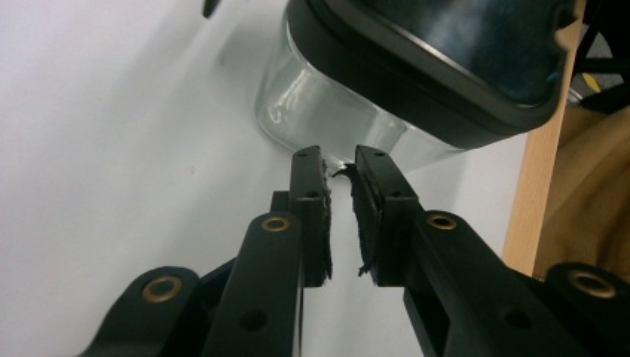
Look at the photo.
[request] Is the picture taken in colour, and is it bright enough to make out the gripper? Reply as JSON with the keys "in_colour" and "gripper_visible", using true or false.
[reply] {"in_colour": true, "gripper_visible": true}
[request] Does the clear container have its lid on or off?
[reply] Lid on
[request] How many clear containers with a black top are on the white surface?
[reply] One
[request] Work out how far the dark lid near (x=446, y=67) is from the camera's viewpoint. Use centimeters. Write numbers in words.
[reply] eight centimetres
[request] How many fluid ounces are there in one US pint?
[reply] There are 16 US fluid ounces in one US pint.
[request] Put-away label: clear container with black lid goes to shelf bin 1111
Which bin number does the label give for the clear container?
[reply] Bin 1111
